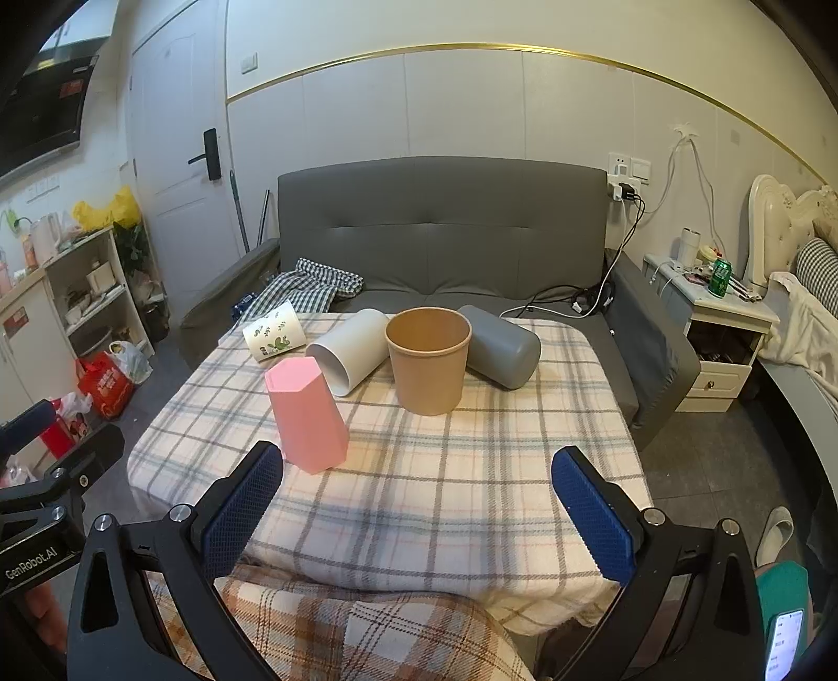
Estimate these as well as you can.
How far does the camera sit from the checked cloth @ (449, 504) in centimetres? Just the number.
24.8

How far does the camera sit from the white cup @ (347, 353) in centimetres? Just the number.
33.8

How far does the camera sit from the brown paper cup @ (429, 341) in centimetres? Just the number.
36.3

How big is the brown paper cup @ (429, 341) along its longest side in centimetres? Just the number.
11.6

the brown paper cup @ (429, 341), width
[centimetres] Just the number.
7.1

